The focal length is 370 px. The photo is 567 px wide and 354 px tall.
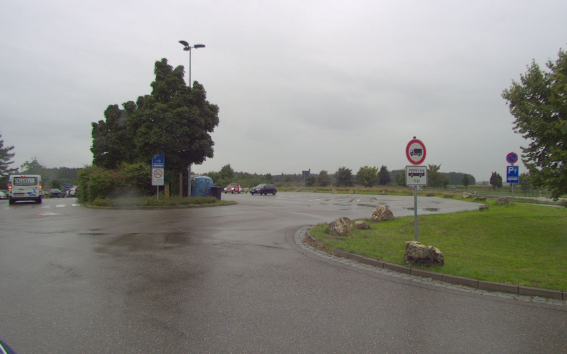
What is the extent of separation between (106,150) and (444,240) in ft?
84.1

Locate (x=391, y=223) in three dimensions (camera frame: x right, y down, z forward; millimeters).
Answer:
(3531, 1466, 11952)

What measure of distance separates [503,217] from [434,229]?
12.5 ft

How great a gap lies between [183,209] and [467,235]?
13.7 meters

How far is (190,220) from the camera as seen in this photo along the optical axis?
1381 centimetres

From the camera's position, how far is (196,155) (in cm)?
2027

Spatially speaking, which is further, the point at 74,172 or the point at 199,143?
the point at 74,172

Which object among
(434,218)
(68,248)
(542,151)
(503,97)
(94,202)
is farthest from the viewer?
(94,202)

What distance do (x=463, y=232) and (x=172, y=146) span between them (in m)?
14.7

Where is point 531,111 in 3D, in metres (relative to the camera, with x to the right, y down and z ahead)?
(7.53, -1.94, 10.89)

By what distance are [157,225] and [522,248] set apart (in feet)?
34.8

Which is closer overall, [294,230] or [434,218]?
[294,230]

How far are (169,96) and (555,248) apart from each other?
18308mm

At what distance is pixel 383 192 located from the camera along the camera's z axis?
5238cm

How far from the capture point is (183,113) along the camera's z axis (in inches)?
760

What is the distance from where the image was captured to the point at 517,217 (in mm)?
12993

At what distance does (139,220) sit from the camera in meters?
14.2

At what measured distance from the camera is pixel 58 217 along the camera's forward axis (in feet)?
53.0

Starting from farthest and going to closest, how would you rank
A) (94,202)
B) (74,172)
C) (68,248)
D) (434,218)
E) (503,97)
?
(74,172) > (94,202) > (434,218) > (503,97) > (68,248)

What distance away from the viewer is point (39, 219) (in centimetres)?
1546

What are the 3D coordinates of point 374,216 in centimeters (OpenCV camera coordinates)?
(318, 132, 1270)

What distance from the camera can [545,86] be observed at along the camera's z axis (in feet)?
33.8

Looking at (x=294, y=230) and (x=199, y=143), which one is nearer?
(x=294, y=230)
